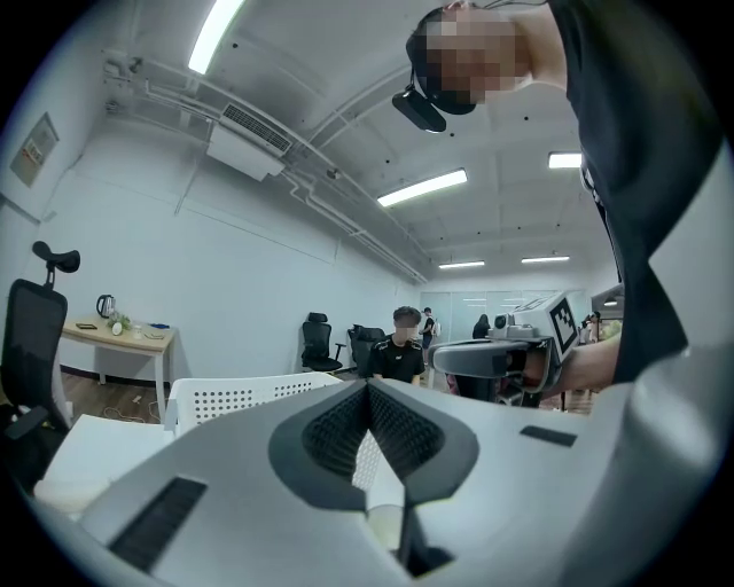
> Compare point 383,221 with point 296,274: which one is closer to the camera?
point 296,274
> Estimate how far from the lens point 313,292 is. I need it in meters. Just the number.
3.05
> What's the distance to point 361,257 from the camera position? I need it in meters. Just the number.
4.05
> Out of point 271,195 and point 366,202, which is closer in?
point 271,195
> From this vantage point, how far off is point 260,299? I need it in meters. Just the number.
2.34
> How far is point 366,202 from point 383,221? I need it in meters. Just the number.
0.84
